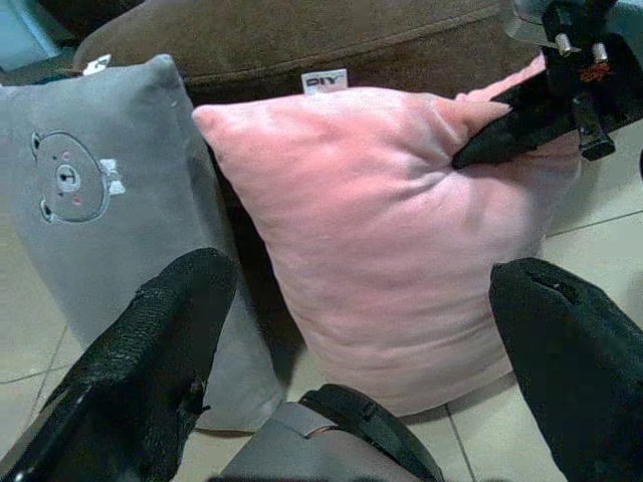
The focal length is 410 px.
### Give the depth of point [439, 150] relative to the camera. Reply in plain English.
It's about 29.7 cm away.

### Measure point [599, 145] to point [439, 150], straight line. Reply in plain English.
It's about 9.8 cm.

### please estimate depth for point [279, 278]
Reply in plain English.
Roughly 37.5 cm.

### Please tell me the depth of point [388, 288] as seen from the camera. Reply in plain English.
Roughly 33.5 cm from the viewpoint.

### I need to know: is point [474, 342] over 19 cm from the camera?
Yes

### need distance point [265, 152] to point [279, 278]
Reply in plain English.
Approximately 13.0 cm.

### Point [599, 145] is less than 20 cm from camera, true?
No

### Please report the distance between the lens and point [597, 140]. Reply in plain English.
23.6 cm or so.

